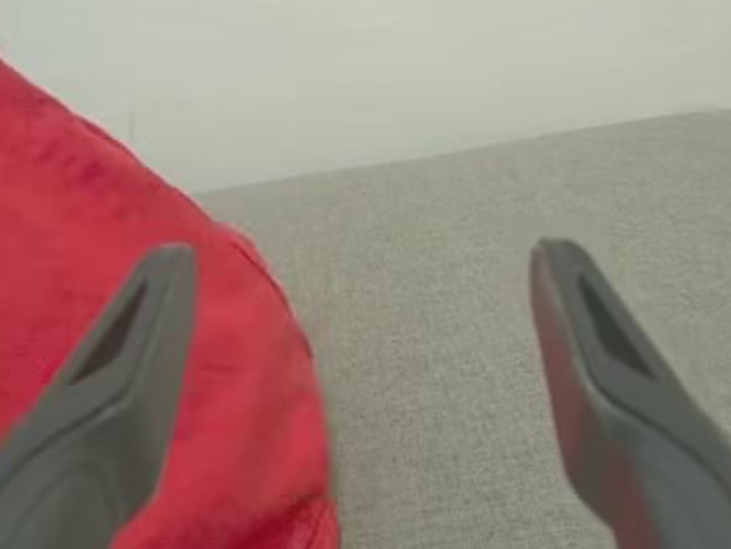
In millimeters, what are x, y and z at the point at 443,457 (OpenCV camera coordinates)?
(28, 64, 293)

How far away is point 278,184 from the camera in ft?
1.702

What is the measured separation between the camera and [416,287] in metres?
0.383

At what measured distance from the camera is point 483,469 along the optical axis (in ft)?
0.942

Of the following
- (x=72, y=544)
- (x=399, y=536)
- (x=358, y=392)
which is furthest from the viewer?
(x=358, y=392)

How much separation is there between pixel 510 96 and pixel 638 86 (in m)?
0.108

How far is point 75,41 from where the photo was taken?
630mm

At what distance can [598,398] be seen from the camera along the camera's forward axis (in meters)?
0.083

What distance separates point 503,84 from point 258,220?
29.2cm

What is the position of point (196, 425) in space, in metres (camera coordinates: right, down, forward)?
(-0.051, 0.045, 0.251)

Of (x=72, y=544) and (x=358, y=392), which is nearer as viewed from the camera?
(x=72, y=544)

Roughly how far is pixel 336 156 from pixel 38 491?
24.76 inches

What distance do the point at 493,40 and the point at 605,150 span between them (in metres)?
0.195

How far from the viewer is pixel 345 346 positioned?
0.351 m

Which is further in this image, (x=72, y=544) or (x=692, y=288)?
(x=692, y=288)

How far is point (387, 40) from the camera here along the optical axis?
0.645 meters

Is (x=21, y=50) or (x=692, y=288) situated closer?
(x=692, y=288)

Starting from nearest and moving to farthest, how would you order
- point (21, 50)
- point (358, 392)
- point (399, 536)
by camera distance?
point (399, 536) → point (358, 392) → point (21, 50)

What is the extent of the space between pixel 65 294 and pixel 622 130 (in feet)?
1.316

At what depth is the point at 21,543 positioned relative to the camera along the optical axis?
70 millimetres

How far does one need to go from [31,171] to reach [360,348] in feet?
0.510

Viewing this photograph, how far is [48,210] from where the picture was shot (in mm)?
244

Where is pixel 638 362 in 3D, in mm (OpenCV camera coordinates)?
(29, 9, 88)
